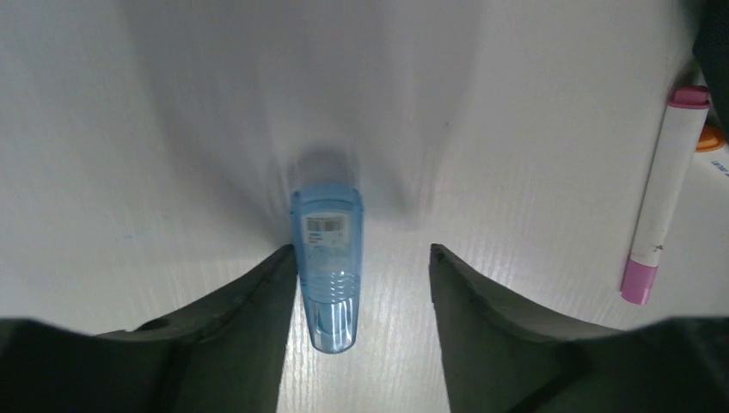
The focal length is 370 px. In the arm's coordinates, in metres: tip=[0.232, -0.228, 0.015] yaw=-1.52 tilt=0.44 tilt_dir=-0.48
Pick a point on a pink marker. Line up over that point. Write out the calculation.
Pink marker: at (684, 118)
Going straight down, the gripper lands at: (362, 252)
Gap right in the image ≈ 0.136 m
Gap up in the image ≈ 0.047 m
Image right, in the arm's axes = (cos(yaw), sin(yaw)) = (cos(-1.52), sin(-1.52)) = (0.051, -0.999)
Image up, in the arm's axes = (-sin(yaw), cos(yaw)) = (0.999, 0.051)
Move = gap right × image right + gap up × image up = 0.136 × (0.051, -0.999) + 0.047 × (0.999, 0.051) = (0.054, -0.133) m
New position = tip + move = (0.232, -0.228) + (0.054, -0.133) = (0.286, -0.361) m
Distance to move = √(0.054² + (-0.133)²) = 0.144 m
Lined up to begin with (within 0.02 m)? 0.144 ≥ 0.02, so no
